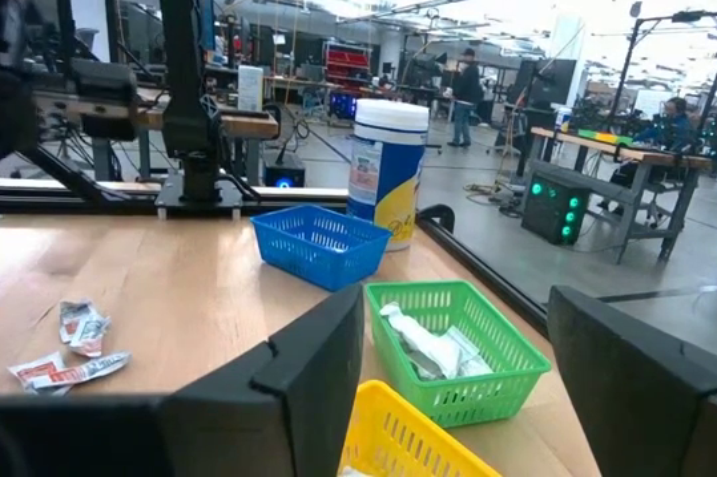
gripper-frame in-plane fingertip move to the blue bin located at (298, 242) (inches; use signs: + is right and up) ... [-5.8, -5.2]
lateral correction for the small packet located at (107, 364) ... left
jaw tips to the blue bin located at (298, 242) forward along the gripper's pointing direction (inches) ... 15.6
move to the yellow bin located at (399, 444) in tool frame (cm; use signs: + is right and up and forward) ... [-1.8, -15.9, 11.1]
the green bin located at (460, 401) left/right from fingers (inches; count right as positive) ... 1.1
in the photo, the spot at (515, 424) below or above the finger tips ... below
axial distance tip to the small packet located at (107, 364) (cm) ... 19.6
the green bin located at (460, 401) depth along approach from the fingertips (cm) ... 17.4
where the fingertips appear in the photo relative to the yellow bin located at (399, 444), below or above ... above
